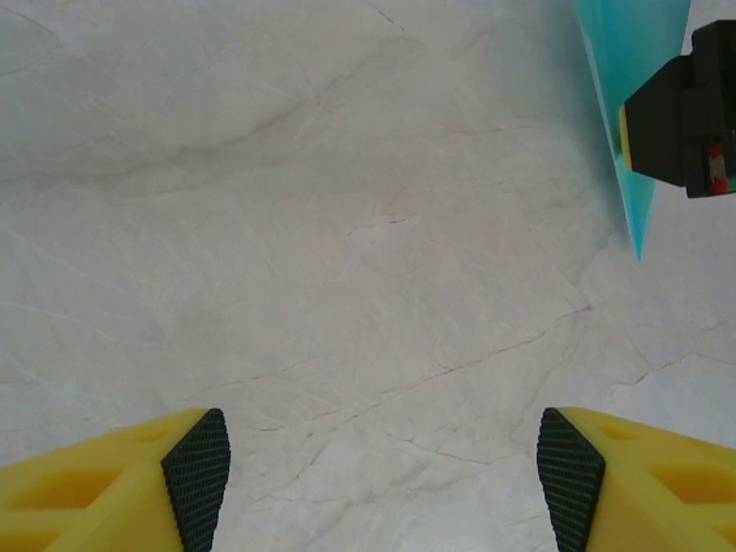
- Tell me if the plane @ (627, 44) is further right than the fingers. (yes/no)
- yes
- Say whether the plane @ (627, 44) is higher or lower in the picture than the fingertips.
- higher
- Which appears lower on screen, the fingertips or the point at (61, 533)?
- the point at (61, 533)
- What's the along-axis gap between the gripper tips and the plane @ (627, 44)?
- 0.237 m
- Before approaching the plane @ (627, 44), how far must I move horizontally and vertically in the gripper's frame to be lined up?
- right 0.140 m and up 0.047 m
